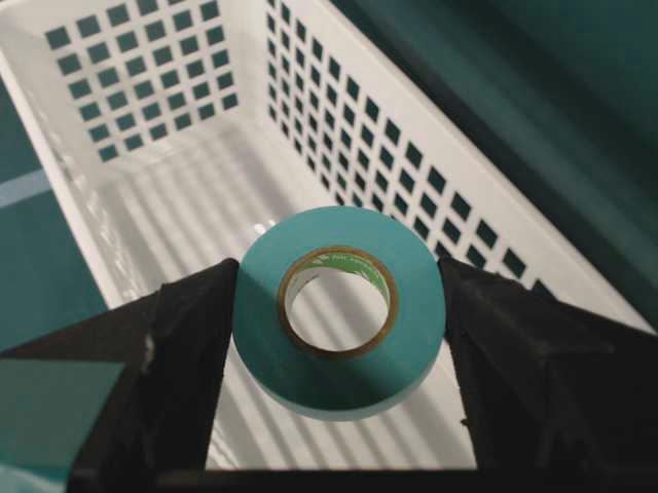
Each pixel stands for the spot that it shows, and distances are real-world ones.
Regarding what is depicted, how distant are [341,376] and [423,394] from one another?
19.8 centimetres

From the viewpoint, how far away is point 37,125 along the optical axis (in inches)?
10.09

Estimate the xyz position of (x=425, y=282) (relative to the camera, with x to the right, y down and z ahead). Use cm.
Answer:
(2.1, 0.6, 14.5)

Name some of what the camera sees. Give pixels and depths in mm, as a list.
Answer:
- tape [339,311]: 345 mm

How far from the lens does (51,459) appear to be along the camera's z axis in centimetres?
7.8

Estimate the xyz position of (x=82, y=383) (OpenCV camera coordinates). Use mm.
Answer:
(-30, 16, 82)

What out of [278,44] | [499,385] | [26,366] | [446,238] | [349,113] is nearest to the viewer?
[26,366]

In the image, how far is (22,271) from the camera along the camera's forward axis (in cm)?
36.7

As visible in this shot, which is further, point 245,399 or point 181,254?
point 181,254

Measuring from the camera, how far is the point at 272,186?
39.3cm

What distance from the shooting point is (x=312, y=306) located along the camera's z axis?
34.7cm

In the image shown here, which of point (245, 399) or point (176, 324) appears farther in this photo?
point (245, 399)

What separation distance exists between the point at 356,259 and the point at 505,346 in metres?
0.049

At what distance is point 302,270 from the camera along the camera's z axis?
15.2 cm

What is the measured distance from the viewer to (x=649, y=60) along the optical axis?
0.989ft

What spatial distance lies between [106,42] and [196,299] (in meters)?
0.259

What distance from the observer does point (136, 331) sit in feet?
0.334

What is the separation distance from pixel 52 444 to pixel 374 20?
40.9 cm
